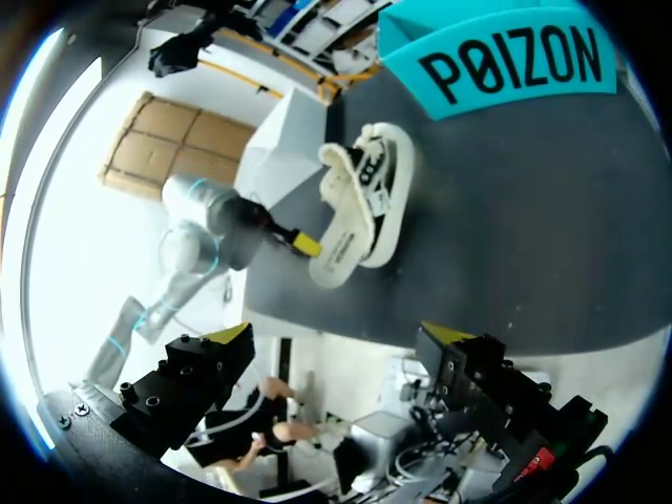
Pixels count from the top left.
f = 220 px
How much distance separates the camera from the shoe near x=337, y=257? Tell me briefly. I'd say 0.318 m.
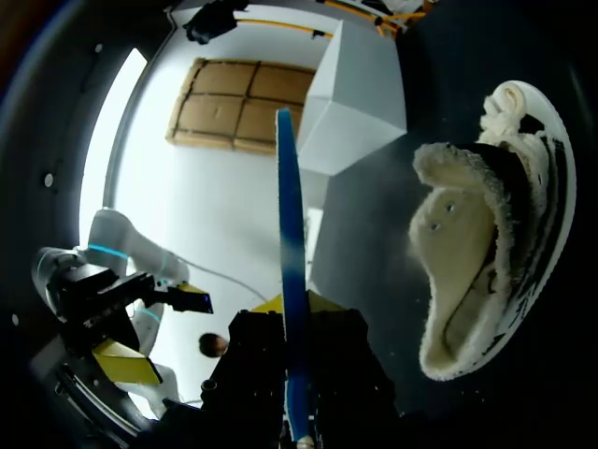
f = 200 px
How much distance separates the camera from the insole near x=291, y=262? Tell me briefly. I'd say 0.075 m.
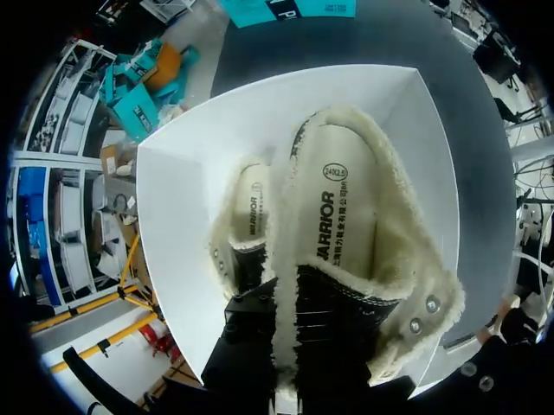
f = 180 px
How much distance separates the camera from pixel x=170, y=135? Tell me briefly. I'd say 0.161 m.
